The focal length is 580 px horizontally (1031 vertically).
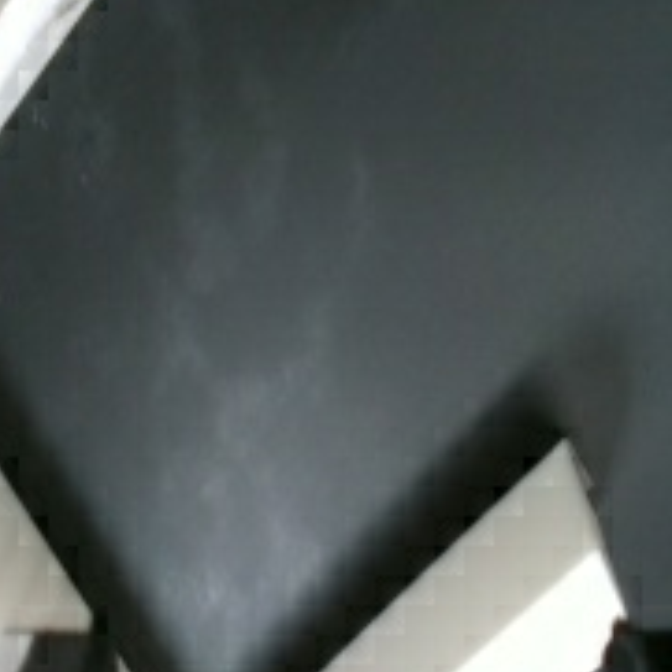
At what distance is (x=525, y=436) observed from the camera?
17.7 cm

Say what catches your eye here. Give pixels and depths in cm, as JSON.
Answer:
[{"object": "white wall strip", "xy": [514, 603], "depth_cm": 16.0}]

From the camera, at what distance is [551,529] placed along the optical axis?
6.44 inches

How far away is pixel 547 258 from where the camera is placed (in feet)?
0.537

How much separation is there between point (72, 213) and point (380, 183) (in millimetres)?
87

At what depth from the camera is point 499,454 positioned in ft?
0.587

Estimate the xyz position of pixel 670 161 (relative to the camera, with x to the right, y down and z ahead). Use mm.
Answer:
(87, -26, 156)

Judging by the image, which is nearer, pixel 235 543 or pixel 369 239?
pixel 369 239

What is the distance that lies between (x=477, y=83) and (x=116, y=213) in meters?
0.100

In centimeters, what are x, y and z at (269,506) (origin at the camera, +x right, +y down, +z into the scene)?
(-2.1, 3.1, 18.5)

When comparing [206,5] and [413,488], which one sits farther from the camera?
[413,488]

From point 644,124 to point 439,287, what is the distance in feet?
0.184

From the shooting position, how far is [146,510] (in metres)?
0.185

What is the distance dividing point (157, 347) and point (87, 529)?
0.148 ft

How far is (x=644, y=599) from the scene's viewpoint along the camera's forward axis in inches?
7.51

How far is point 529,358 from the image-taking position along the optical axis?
0.171 metres

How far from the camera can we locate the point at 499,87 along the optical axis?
15.3cm
